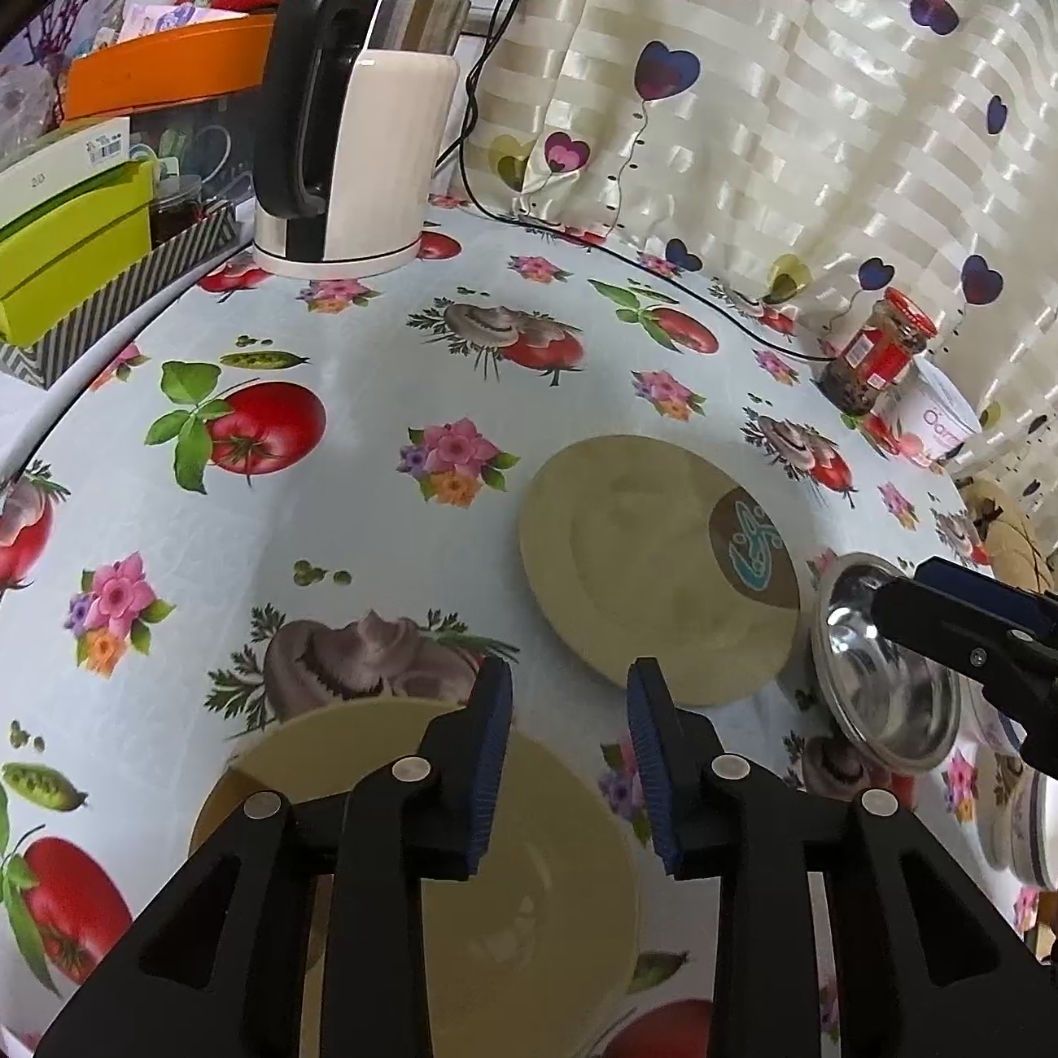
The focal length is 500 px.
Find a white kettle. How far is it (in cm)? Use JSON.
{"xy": [316, 167], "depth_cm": 22.3}
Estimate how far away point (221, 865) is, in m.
0.051
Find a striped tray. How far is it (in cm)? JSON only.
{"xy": [217, 229], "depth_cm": 27.7}
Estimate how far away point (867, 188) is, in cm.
34.5
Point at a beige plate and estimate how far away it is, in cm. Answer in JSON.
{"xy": [647, 553], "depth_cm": 24.5}
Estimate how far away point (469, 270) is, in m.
0.358
